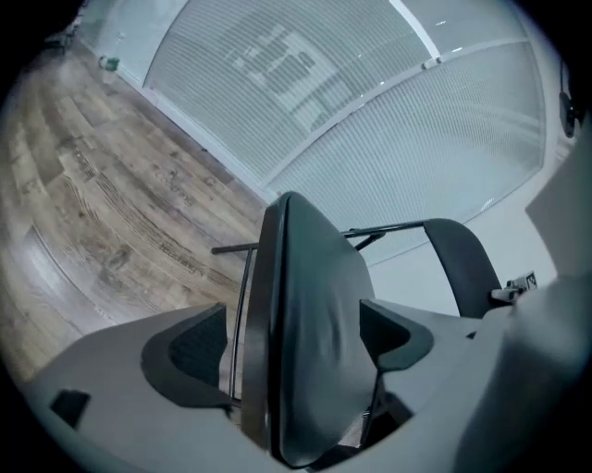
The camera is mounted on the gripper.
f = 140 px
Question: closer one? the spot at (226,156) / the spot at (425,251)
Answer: the spot at (226,156)

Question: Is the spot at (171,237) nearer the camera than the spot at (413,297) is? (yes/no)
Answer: yes

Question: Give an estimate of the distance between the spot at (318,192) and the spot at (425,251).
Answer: 41.6 inches

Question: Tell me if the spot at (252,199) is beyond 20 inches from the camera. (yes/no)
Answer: yes

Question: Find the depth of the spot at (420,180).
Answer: 25.1 inches

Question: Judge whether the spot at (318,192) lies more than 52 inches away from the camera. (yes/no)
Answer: no

